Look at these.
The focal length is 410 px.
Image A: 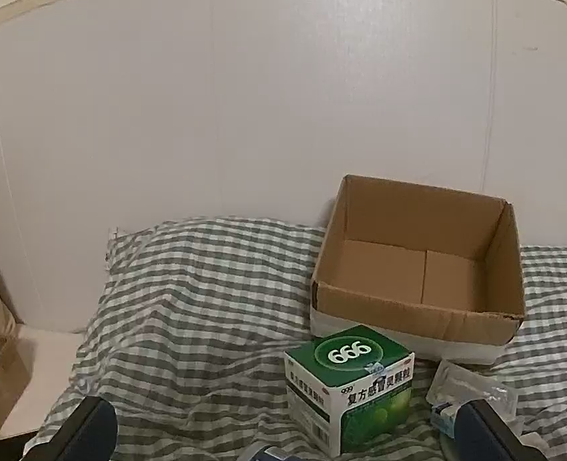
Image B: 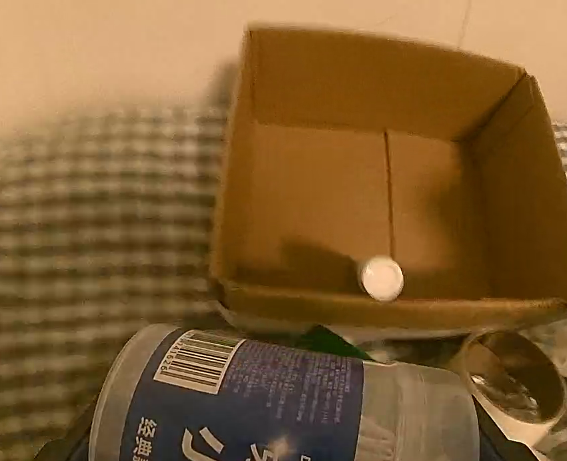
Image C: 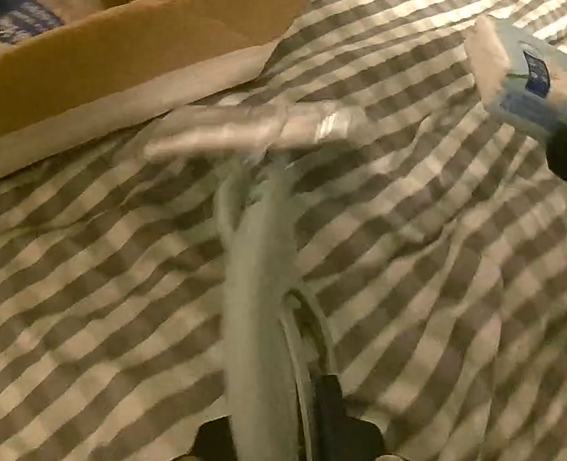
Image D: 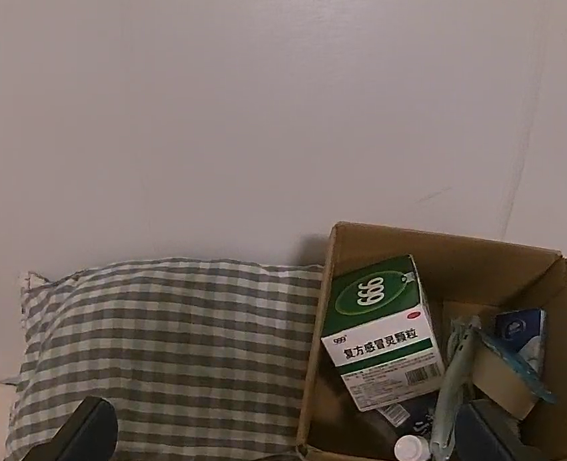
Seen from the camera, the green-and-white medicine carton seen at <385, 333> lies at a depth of 266 millimeters.
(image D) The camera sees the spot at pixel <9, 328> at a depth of 476 millimeters.
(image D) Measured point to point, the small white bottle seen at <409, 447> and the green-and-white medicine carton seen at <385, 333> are 80 millimeters apart.
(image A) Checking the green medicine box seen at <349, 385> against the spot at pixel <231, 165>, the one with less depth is the green medicine box seen at <349, 385>.
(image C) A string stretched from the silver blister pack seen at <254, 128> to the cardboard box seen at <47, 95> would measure 86 millimeters.
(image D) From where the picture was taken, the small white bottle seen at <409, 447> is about 230 millimeters away.
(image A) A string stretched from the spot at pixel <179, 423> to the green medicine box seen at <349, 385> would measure 167 millimeters.
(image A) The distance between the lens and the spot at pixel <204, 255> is 506 millimeters.
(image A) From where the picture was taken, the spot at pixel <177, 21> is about 509 millimeters away.
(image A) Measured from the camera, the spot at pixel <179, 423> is 342 millimeters away.
